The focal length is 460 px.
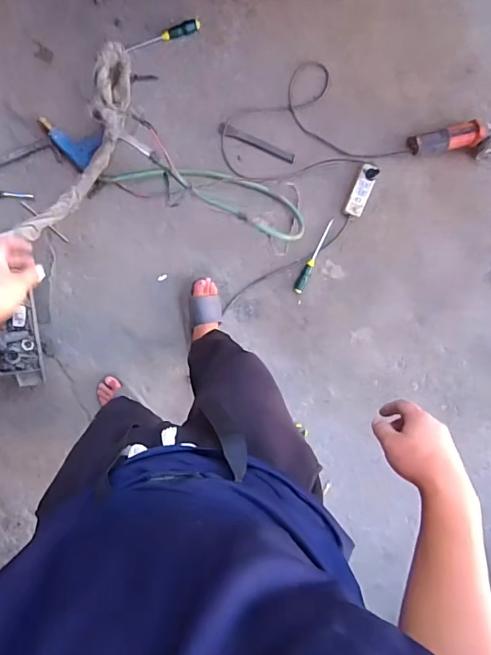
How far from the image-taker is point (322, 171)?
1.452 m

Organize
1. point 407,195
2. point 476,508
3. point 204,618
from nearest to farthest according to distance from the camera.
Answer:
point 204,618 < point 476,508 < point 407,195

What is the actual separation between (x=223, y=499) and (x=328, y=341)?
1110 mm

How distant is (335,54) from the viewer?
55.39 inches

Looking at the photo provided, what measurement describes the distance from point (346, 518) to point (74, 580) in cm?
144.3

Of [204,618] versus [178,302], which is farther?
[178,302]

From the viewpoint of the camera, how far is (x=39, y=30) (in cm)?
126.1

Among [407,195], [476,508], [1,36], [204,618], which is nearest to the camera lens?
[204,618]

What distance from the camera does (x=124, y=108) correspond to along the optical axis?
1.314m

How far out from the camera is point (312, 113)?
143.6cm

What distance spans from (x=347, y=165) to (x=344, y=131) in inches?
3.82

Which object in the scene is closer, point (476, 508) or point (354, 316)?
point (476, 508)

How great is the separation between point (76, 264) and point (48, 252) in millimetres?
89

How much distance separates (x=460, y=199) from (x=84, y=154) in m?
1.154

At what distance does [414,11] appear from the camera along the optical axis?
1.428 metres

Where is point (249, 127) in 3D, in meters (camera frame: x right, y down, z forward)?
(0.001, -0.578, 1.402)

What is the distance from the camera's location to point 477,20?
159.9 centimetres

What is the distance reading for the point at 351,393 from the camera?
1.549 metres

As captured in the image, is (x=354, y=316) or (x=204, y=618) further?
(x=354, y=316)

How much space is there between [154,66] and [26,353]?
2.934ft

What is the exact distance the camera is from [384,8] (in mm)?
1415

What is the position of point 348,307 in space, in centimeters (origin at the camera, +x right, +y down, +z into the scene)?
(31.3, -5.7, 151.6)

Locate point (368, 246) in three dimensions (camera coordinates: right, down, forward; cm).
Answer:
(36.8, -24.3, 150.7)
